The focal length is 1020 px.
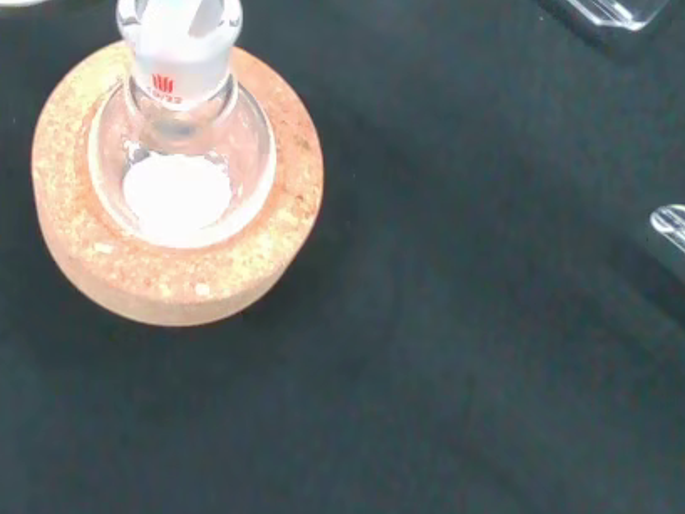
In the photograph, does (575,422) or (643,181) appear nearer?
(575,422)

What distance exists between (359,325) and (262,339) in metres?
0.030

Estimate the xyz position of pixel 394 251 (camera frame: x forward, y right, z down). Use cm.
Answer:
(31.6, 1.6, -0.2)

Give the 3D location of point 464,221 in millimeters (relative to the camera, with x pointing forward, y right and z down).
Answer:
(325, 38, -11)

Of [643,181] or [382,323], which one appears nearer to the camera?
[382,323]

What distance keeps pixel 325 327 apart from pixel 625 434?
0.320 ft

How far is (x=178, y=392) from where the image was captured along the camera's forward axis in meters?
0.286

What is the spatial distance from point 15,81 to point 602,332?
0.195 metres

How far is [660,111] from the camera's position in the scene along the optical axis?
0.356 metres

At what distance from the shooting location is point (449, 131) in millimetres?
333

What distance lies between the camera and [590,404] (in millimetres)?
318

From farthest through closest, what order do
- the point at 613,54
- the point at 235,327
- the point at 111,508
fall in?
1. the point at 613,54
2. the point at 235,327
3. the point at 111,508

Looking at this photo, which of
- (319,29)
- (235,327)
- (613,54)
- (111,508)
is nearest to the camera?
(111,508)

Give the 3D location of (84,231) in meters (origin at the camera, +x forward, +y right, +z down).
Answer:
(0.264, -0.067, -0.007)

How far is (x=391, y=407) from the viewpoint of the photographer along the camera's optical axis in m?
0.301

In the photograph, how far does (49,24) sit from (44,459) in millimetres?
131

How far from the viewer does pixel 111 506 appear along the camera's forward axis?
27.2cm

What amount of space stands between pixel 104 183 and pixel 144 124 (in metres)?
0.025

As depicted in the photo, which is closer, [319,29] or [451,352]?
[451,352]

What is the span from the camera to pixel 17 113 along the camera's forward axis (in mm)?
297

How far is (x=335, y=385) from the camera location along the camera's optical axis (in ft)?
0.980

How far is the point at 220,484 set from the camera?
0.282 meters

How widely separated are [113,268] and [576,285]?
0.148 m
